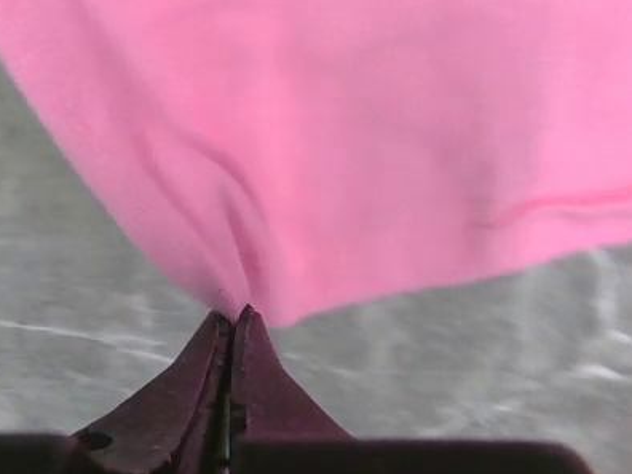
Q: What's the distance from my viewpoint to point [114, 91]? (Unit: centimeters) Digits only.
A: 14.5
Q: Which one is deeper in the image, point [626, 230] or point [185, 447]?
A: point [626, 230]
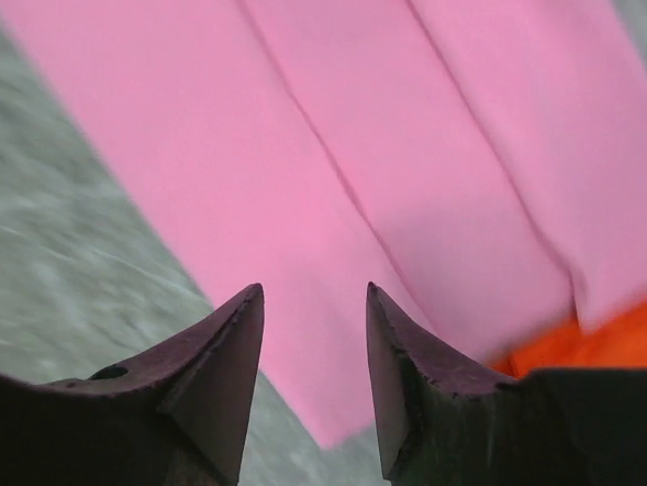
Q: What's the distance from my viewpoint to point [210, 438]? (Unit: centimeters) Digits only.
A: 8.6
Q: Which one is deeper in the image, point [229, 18] or point [174, 228]?
A: point [174, 228]
